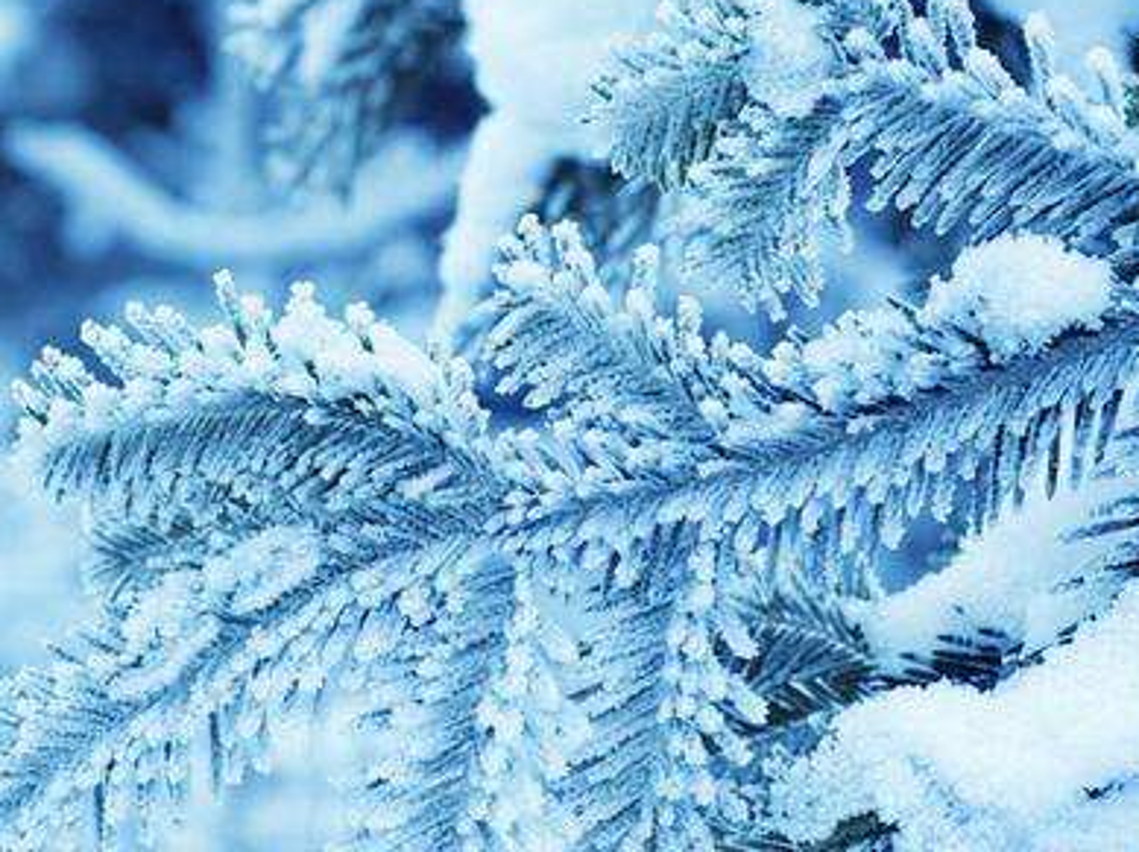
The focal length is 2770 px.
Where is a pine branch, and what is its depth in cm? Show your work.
Location: (253, 423)
Endpoints: (24, 417), (481, 423)
Span in pixels = sqrt((481 - 24)**2 + (423 - 417)**2) = 457 px
Physical span ~ 10.3 cm
Depth = focal length * physical span / span in pixels = 2770 * 10.3 / 457 = 62.4 cm
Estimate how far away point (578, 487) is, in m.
0.620
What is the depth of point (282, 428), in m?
0.624
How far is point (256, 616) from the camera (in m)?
0.623
